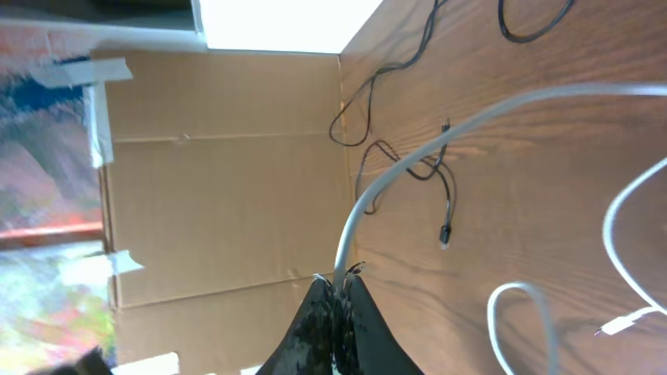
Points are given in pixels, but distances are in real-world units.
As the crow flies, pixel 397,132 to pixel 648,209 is 432 mm.
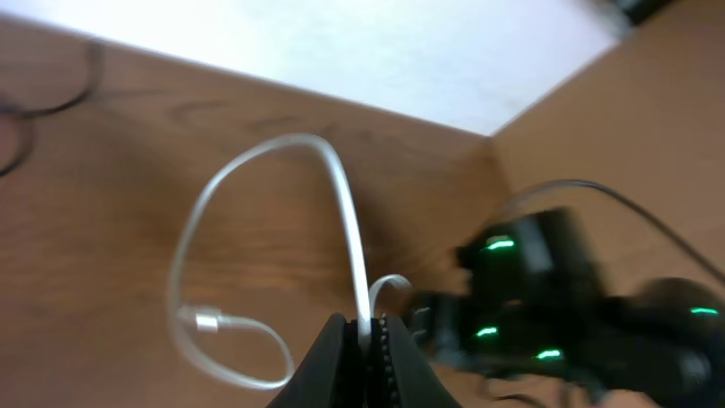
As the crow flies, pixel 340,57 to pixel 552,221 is 473 mm.
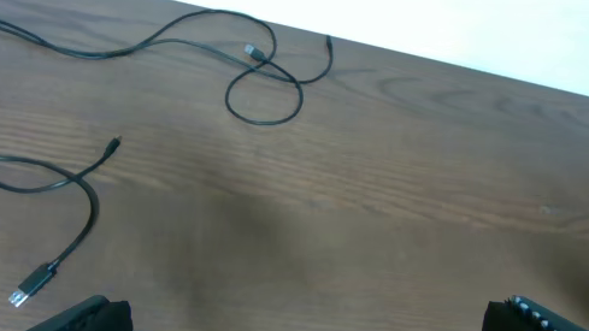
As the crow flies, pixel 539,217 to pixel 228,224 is 474 mm.
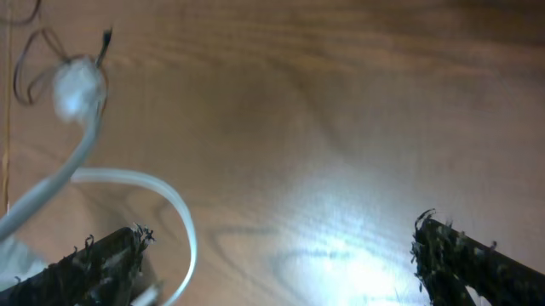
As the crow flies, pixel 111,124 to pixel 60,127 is 186 mm.
